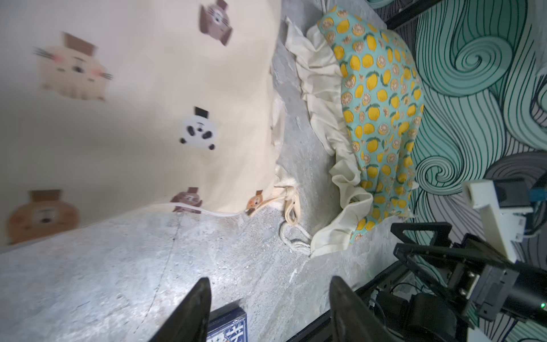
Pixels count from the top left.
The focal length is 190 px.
1. Looking down from my wrist, is the cream fabric at 95,145 off to my left?
Yes
2. For this image, determine the depth of the cream fabric at 95,145. Report lengths in cm. No need to be exact. Spell it out.
Thirteen centimetres
3. In the camera's picture, would you move the gripper up or down to point at the cream fabric at 95,145?
Up
